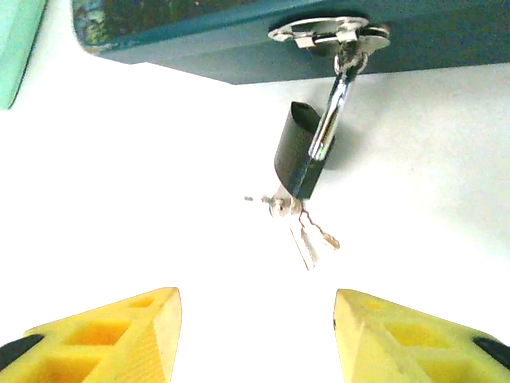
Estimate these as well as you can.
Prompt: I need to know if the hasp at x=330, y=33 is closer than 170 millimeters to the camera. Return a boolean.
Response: True

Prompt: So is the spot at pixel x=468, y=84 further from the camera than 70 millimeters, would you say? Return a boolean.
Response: True

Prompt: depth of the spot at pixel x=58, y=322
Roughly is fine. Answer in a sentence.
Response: The distance from the camera to the spot at pixel x=58, y=322 comes out to 70 millimeters.

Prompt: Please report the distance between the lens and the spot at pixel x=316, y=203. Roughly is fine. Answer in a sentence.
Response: From the viewpoint of this photo, the spot at pixel x=316, y=203 is 145 millimeters away.

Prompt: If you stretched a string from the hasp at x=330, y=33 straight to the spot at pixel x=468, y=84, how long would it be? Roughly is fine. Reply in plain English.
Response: Straight-line distance, the hasp at x=330, y=33 to the spot at pixel x=468, y=84: 68 millimeters.

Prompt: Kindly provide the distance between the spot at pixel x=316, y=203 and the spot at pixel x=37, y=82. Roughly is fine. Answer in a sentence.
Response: The 3D distance between the spot at pixel x=316, y=203 and the spot at pixel x=37, y=82 comes to 305 millimeters.

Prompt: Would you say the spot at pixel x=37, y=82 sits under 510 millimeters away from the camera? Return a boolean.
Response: True

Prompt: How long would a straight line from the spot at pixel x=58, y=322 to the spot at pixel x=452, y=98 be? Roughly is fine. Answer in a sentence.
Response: The distance of the spot at pixel x=58, y=322 from the spot at pixel x=452, y=98 is about 137 millimeters.

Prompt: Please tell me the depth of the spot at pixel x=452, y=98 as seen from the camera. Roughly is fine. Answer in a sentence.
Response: The image puts the spot at pixel x=452, y=98 at a depth of 110 millimeters.

